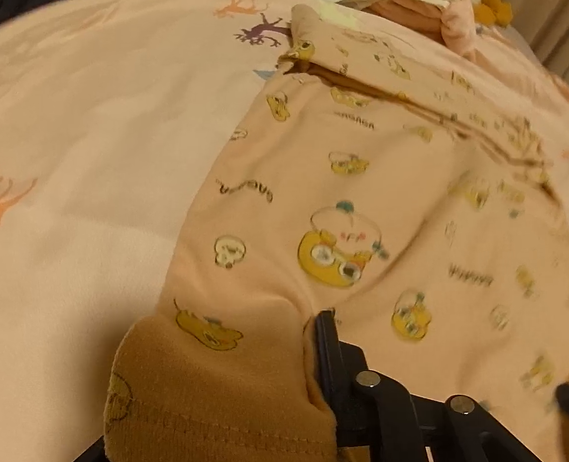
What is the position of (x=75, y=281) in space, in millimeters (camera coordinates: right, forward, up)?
(-86, 104, -19)

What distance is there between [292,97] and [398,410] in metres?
0.202

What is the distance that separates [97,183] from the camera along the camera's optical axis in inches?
5.18

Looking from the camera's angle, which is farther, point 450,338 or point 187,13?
point 187,13

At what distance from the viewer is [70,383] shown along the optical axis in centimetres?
8.2

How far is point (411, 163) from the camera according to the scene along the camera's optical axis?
0.191 metres

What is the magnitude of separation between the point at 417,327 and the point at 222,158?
0.425 ft

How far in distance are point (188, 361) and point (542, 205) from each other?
1.104ft

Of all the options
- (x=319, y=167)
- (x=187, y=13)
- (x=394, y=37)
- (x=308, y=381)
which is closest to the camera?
(x=308, y=381)

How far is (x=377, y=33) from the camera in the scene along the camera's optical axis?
0.366m

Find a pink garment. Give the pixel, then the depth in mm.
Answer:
(356, 200), 160 mm

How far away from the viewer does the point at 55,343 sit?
8.8 cm

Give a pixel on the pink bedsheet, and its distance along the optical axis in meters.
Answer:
(57,125), 0.146 meters

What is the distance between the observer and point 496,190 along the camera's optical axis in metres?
0.206

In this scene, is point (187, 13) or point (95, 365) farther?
point (187, 13)

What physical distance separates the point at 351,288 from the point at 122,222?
0.348 feet

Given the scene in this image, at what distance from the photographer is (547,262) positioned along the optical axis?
0.599 feet

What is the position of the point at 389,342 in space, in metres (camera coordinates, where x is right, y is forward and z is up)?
(0.045, 0.120, -0.048)

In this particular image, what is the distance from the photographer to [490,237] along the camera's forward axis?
17.4 cm
